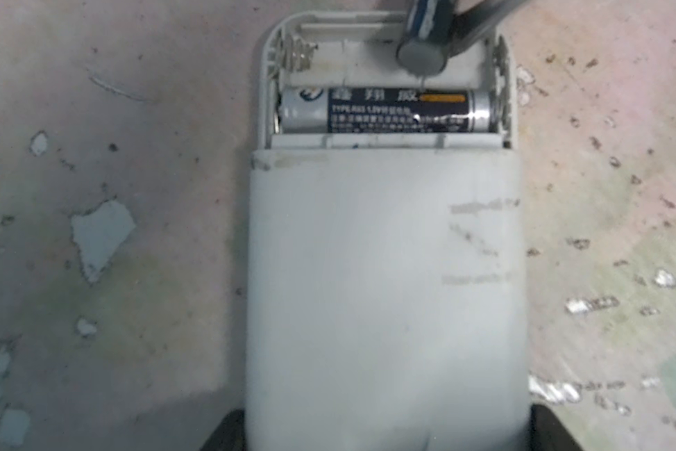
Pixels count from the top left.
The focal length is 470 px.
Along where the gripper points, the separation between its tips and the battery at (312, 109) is 2.7 centimeters.
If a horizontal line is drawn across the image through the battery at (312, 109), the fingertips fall below it.
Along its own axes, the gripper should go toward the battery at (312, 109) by 1.3 centimeters left and 5.4 centimeters up.
